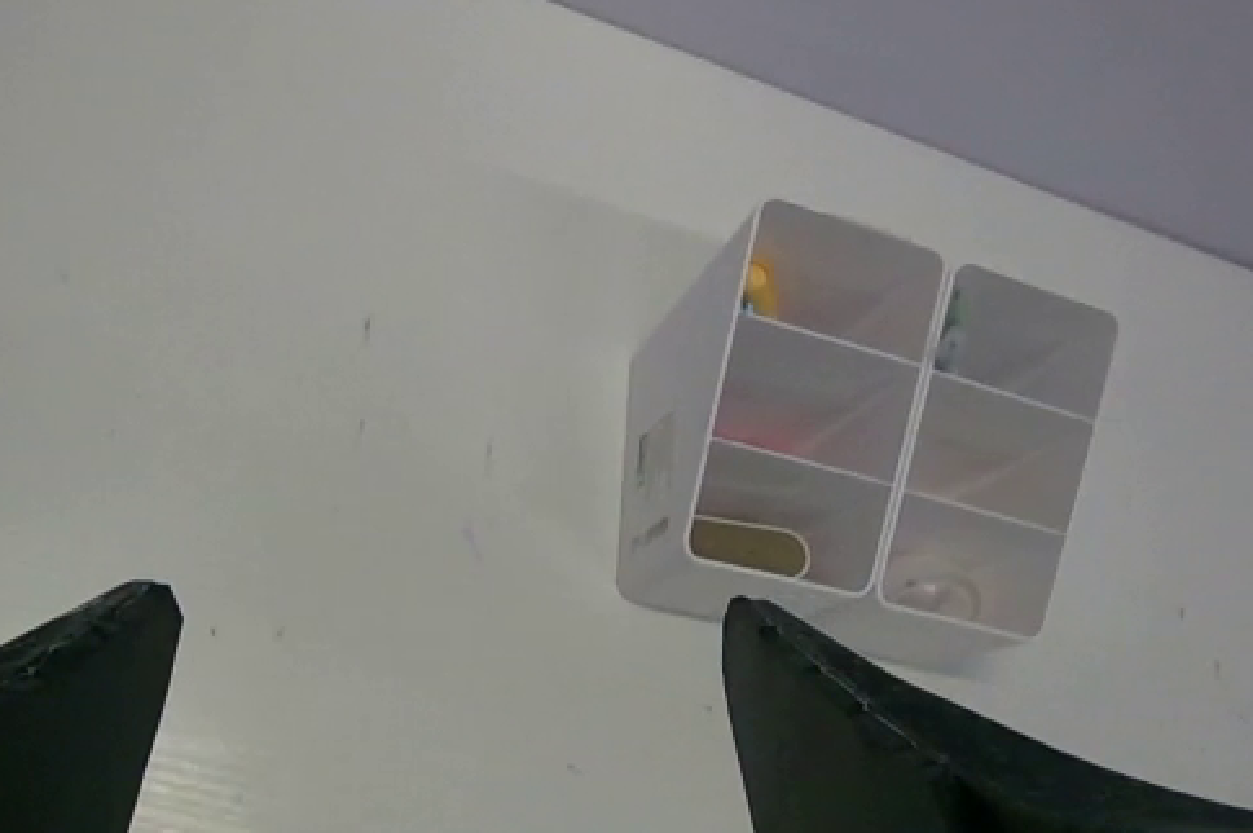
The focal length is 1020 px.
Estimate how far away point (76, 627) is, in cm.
12.2
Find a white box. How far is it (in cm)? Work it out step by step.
Pixel: (894, 420)
Edge pixels: (630, 382), (1075, 494)
Size in the image = sqrt((1075 - 630)^2 + (494 - 382)^2) = 459 px
True size: about 21.7 cm
Distance from the camera = focal length * true size / size in the image = 1020 * 21.7 / 459 = 48.2 cm
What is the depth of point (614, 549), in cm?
49.9
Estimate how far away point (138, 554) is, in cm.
42.9
